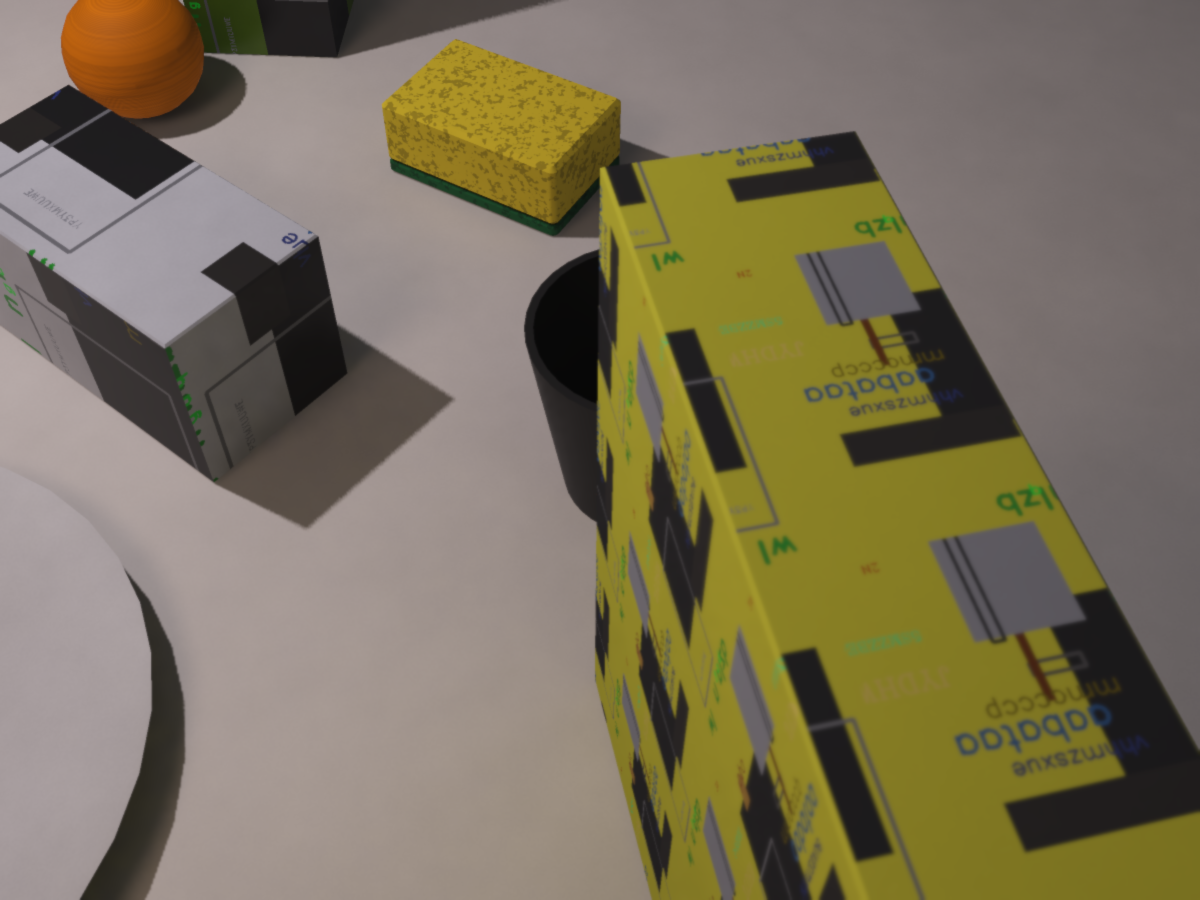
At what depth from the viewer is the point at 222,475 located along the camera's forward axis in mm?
488

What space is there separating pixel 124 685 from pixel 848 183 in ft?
0.924

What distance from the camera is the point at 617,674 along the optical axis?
0.379 metres

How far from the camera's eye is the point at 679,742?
0.295m

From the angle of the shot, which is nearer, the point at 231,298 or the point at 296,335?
the point at 231,298

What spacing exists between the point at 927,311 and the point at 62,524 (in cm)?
32.8

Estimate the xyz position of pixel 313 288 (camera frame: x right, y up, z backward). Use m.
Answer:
(-0.103, 0.058, -0.476)

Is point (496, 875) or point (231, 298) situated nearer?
point (496, 875)

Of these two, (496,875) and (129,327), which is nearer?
(496,875)

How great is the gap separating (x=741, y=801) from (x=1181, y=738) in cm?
8.0

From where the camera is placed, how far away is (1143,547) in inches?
18.59

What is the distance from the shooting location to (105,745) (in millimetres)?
405

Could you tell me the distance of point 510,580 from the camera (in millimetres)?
461

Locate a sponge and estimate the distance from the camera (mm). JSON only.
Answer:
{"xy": [503, 135], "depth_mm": 555}

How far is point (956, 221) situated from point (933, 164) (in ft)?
0.127

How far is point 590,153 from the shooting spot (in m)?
0.566

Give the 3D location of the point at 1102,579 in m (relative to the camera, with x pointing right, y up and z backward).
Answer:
(0.079, -0.020, -0.207)

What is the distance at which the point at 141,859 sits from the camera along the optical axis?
1.306 feet
